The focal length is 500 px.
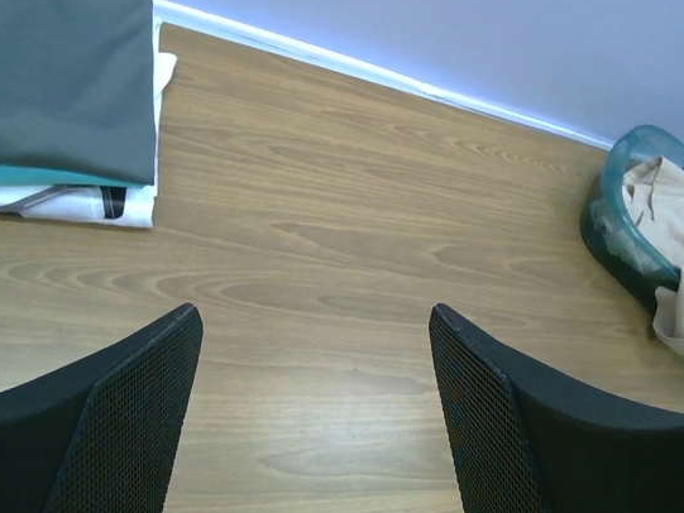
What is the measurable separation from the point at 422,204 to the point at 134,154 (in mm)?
332

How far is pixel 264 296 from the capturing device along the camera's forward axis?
467 mm

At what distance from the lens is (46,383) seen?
8.8cm

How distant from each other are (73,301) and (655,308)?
0.69 meters

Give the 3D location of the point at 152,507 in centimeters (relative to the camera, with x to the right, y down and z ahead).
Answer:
(-4.3, 5.7, 11.0)

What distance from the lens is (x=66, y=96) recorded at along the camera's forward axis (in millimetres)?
371

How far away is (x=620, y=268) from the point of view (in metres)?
0.66

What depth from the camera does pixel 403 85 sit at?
663 millimetres

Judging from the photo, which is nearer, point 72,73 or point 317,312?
point 72,73

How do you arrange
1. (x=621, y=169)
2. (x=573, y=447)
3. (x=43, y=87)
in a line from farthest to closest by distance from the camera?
(x=621, y=169), (x=43, y=87), (x=573, y=447)

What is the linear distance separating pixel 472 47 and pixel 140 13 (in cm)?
40.5

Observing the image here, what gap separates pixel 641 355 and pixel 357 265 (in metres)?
0.41

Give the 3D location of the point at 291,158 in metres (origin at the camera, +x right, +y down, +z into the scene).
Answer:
(-0.056, -0.107, 0.542)

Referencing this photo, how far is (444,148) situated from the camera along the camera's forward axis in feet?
2.12

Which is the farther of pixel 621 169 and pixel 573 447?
pixel 621 169

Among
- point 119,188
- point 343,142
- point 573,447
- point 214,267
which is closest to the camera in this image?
point 573,447

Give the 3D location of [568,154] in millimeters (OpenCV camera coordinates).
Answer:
(342, -154, 750)

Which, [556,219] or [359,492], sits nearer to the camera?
[359,492]

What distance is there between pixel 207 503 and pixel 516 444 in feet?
1.20

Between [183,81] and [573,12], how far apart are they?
464mm

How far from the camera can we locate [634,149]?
70.7 cm

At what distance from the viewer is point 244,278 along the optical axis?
0.47 m

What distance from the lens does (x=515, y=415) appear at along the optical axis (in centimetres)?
8.2
